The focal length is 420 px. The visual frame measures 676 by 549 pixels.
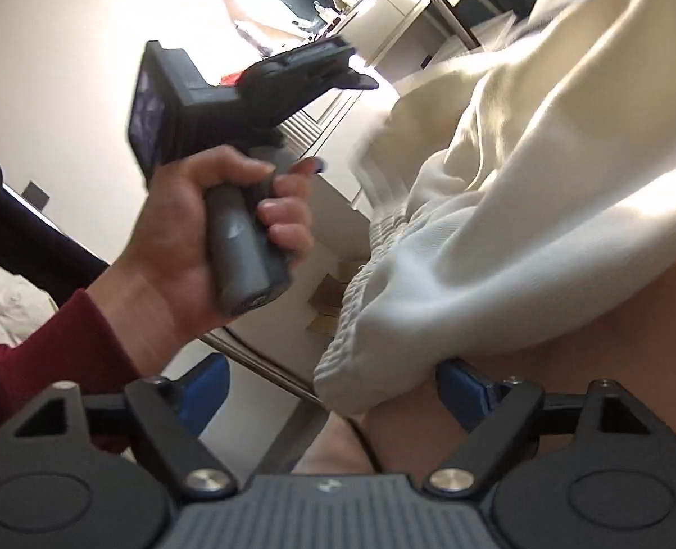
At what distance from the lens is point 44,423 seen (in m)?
0.07

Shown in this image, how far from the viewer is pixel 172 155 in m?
0.28

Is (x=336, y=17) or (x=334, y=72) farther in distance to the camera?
(x=336, y=17)

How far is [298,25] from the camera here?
4.323 feet

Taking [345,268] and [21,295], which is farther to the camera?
[345,268]

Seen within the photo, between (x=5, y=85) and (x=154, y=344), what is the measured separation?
1311 mm

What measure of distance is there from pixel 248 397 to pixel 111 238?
79.7 cm

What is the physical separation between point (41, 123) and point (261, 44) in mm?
734

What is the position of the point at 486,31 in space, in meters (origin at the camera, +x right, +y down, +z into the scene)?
(0.504, -0.811, 1.170)

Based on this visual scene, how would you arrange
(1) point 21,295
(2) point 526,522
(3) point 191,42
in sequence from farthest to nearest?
(3) point 191,42
(1) point 21,295
(2) point 526,522

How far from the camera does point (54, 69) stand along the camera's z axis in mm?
995

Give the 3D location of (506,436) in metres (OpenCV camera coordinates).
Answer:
(0.031, 0.031, 0.070)

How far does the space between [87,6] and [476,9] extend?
1.48 meters

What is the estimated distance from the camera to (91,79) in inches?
41.83

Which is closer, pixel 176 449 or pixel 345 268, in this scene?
pixel 176 449

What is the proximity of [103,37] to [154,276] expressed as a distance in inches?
50.92

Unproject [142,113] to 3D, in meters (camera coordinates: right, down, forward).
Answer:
(-0.155, -0.127, 0.289)

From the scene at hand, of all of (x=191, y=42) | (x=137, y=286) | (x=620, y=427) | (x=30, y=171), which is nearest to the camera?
(x=620, y=427)

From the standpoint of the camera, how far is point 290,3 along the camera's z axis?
133.6 centimetres

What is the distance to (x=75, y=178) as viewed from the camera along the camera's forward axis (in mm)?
1070

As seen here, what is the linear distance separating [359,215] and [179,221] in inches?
34.66

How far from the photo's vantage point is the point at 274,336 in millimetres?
1410

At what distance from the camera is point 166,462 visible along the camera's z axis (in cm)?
6.1
